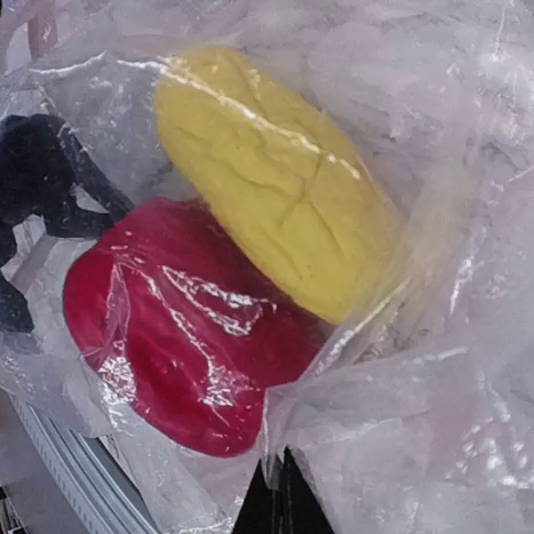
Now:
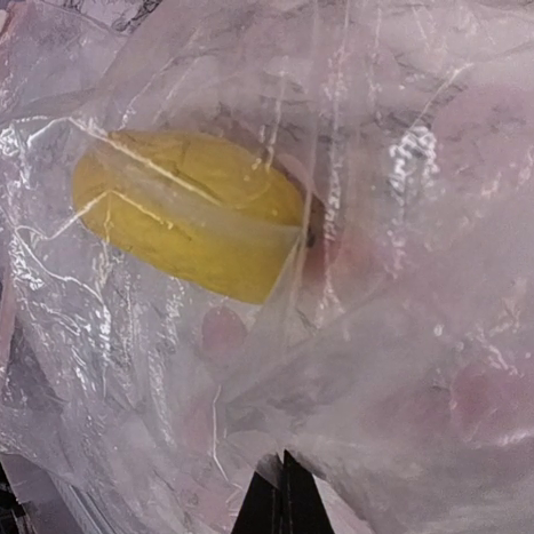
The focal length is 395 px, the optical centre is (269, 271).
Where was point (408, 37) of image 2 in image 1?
[512, 73]
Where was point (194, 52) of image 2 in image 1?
[269, 42]
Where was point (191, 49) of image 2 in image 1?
[265, 39]
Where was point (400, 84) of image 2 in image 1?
[502, 117]
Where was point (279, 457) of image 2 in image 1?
on the gripper
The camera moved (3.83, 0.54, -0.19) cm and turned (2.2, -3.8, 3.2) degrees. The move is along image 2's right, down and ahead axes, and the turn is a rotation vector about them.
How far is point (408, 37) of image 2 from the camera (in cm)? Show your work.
Same point in image 1: (512, 73)
Lens distortion: too large to triangulate
Estimated depth ≈ 9.5 cm
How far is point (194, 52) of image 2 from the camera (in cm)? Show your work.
Same point in image 1: (269, 42)
Lens distortion: too large to triangulate
Estimated depth ≈ 15.6 cm
